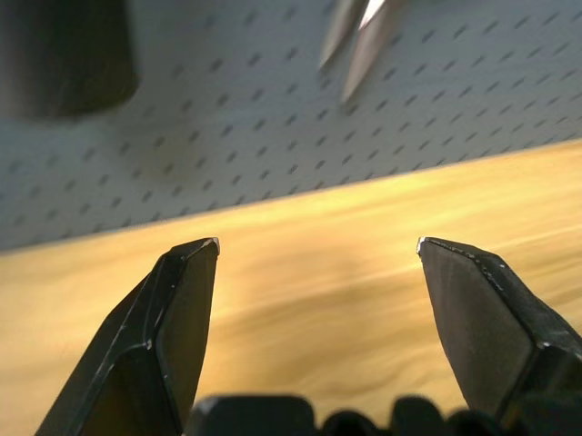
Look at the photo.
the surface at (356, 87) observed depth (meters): 0.259
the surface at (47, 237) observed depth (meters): 0.302
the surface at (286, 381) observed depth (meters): 0.217
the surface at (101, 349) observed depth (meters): 0.061
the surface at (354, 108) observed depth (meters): 0.273
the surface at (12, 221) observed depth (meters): 0.284
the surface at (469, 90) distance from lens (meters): 0.287
